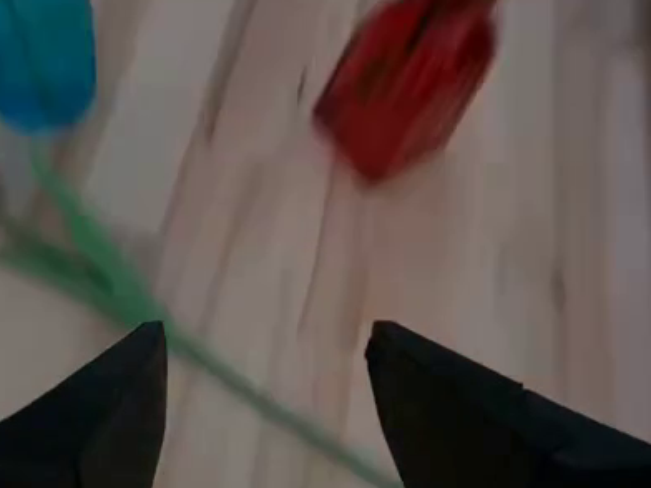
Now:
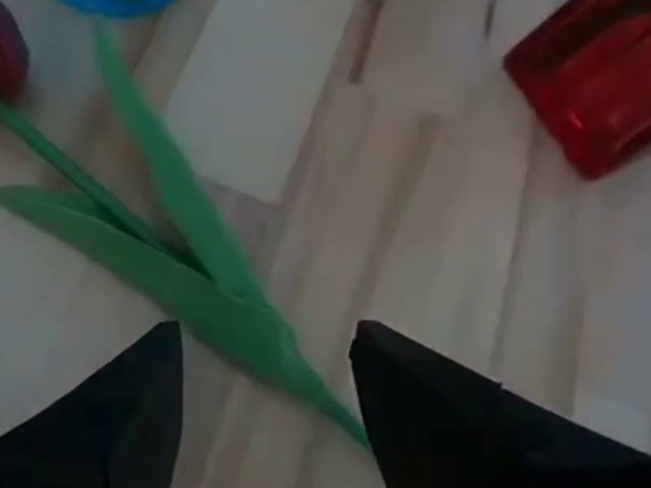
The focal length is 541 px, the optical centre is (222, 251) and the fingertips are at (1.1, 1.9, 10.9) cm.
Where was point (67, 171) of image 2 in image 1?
[24, 239]
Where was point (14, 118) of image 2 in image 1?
out of view
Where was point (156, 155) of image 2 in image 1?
[73, 221]
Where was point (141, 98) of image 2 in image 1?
[65, 185]
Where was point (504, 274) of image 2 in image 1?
[311, 260]
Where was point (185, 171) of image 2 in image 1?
[92, 229]
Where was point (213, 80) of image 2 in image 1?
[112, 163]
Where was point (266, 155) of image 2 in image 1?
[150, 206]
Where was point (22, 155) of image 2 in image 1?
out of view
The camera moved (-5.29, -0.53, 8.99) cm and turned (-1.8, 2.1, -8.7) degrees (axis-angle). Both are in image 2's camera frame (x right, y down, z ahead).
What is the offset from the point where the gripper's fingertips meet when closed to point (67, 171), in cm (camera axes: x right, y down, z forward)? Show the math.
Match in image 1: (24, 239)
Lens distortion: small
With the camera's turn undone = (24, 239) rotated by (1.8, -2.1, 8.7) degrees = (6, 190)
Disparity in x = 6 - 67 = -61 px
Pixels from centre = 6 - 222 = -216 px
Depth = (focal length × move right - pixels from centre × move ahead) / disparity = (541 × (-5.29) - (-216) × 8.99) / (-61) = (-2861.89 - (-1941.84)) / (-61) = -920.05 / (-61) = 15.1 cm
Right of the camera = (x - centre x) × depth / focal length = (67 - 222) × 15.1 / 541 = -4.3 cm
Down from the camera = (y - centre y) × depth / focal length = (171 - 251) × 15.1 / 541 = -2.2 cm
Offset = (right, down, depth) - fingertips = (-4.3, -2.2, 15.1) - (1.1, 1.9, 10.9) = (-5.4, -4.1, 4.2) cm
Between the fingers? no
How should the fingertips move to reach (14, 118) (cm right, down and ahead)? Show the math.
Match in image 1: out of view, so can't triangulate
Depth by eye ≈ 14.5 cm
Right of the camera = (x - centre x) × depth / focal length = (14 - 222) × 14.5 / 541 = -5.6 cm
Down from the camera = (y - centre y) × depth / focal length = (118 - 251) × 14.5 / 541 = -3.6 cm
Offset = (right, down, depth) - fingertips = (-5.6, -3.6, 14.5) - (1.1, 1.9, 10.9) = (-6.7, -5.5, 3.6) cm
Between the fingers? no
